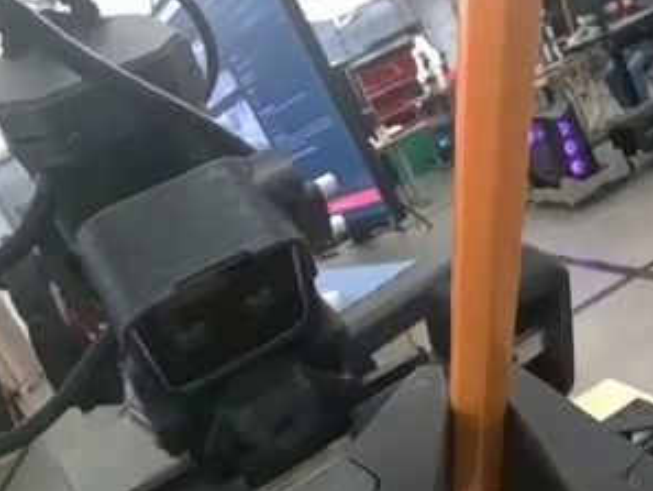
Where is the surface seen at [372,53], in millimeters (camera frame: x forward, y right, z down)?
(5687, 380, -1505)

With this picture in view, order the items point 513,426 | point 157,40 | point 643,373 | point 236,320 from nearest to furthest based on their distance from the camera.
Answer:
point 513,426
point 236,320
point 157,40
point 643,373

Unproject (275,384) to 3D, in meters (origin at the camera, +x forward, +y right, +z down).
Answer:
(0.198, -0.013, 0.038)

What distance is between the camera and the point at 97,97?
0.682 feet

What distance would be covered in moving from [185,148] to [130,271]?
5.1 cm

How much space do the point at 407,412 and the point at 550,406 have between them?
0.018m

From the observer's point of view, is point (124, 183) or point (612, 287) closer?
point (124, 183)

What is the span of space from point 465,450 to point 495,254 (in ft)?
0.092

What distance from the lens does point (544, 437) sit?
3.12 inches

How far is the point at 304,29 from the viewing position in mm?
904

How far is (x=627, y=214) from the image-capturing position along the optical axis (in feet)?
13.447

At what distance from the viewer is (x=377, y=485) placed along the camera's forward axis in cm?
6.8

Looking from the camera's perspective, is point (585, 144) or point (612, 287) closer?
point (612, 287)

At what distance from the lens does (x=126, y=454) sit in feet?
4.056

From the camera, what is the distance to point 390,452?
0.075 meters

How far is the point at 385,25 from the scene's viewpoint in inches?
222.57

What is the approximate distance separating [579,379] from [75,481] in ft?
6.610
